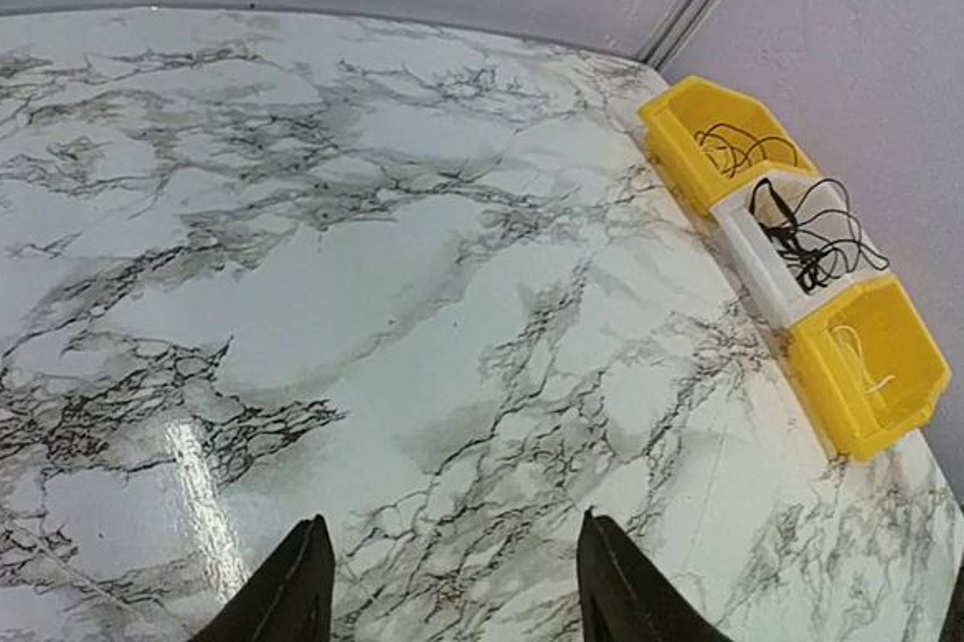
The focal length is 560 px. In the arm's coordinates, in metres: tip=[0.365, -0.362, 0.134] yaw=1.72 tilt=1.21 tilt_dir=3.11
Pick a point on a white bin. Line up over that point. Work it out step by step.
White bin: pixel (774, 287)
Spot straight below the gripper: (320, 602)
Offset right in the picture: about 0.309 m
Offset up in the picture: about 0.214 m
Picture right, in the arm's axes = (cos(yaw), sin(yaw)) = (cos(1.72), sin(1.72)) = (-0.149, 0.989)
Picture up, in the arm's axes = (-sin(yaw), cos(yaw)) = (-0.989, -0.149)
Move = offset right * picture right + offset up * picture up = 0.309 * (-0.149, 0.989) + 0.214 * (-0.989, -0.149) = (-0.258, 0.274) m
Goal = tip + move = (0.365, -0.362) + (-0.258, 0.274) = (0.107, -0.088) m
Distance to move = sqrt((-0.258)^2 + 0.274^2) = 0.376 m
Lined up already (within 0.02 m)? 0.376 >= 0.02, so no
